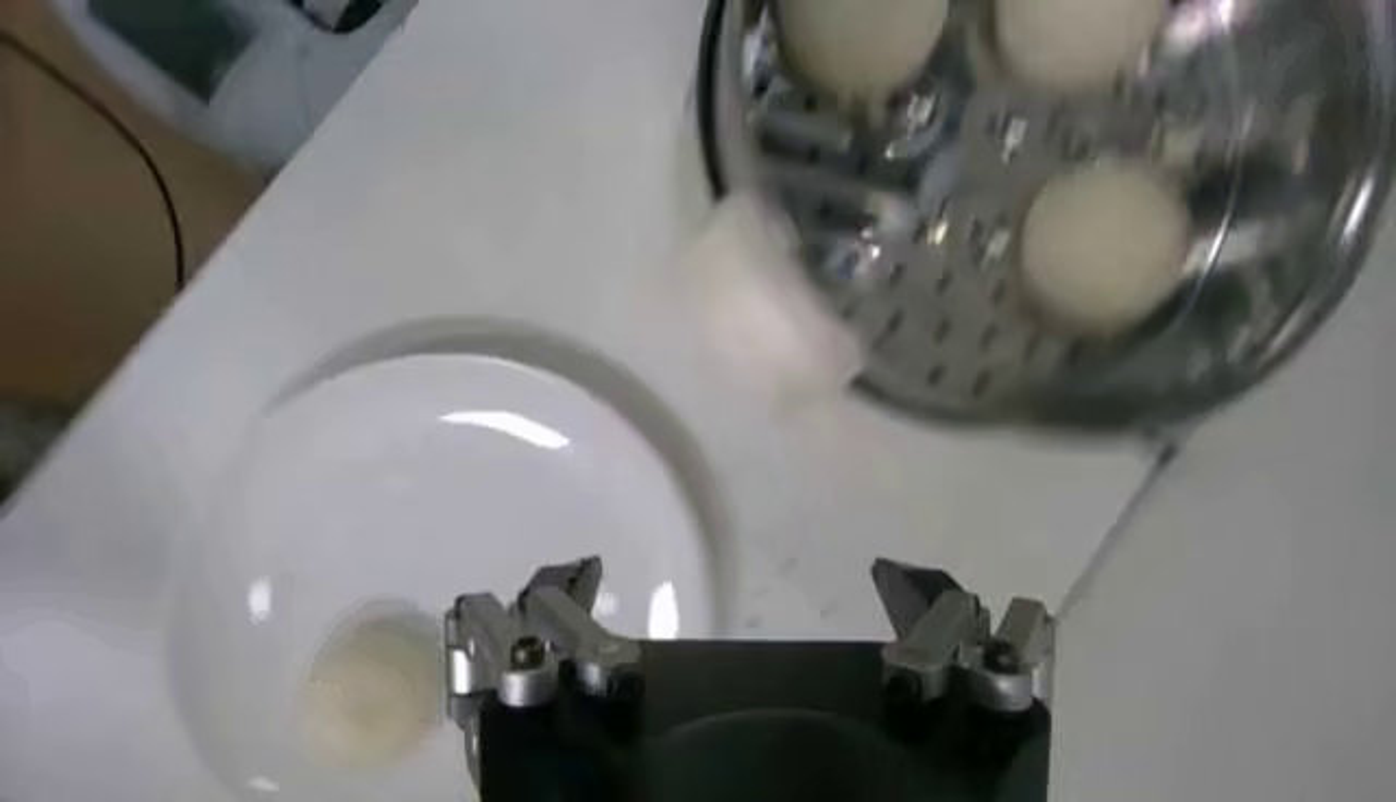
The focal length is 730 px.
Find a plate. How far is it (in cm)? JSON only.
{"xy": [443, 471], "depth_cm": 44.9}
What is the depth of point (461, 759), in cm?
46.3
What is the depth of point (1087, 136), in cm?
35.2
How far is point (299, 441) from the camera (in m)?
0.428
